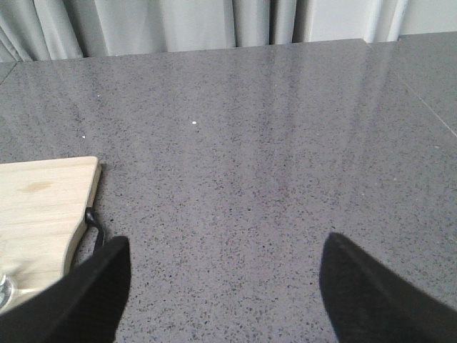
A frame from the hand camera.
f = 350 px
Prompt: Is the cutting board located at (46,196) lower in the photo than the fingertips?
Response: no

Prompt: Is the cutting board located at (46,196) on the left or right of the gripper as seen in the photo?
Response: left

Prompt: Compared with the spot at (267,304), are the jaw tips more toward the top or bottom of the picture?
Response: top

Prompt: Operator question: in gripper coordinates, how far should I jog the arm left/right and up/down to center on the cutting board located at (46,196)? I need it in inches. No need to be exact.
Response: left by 8; down by 4

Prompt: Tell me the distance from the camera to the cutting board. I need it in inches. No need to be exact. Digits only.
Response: 15

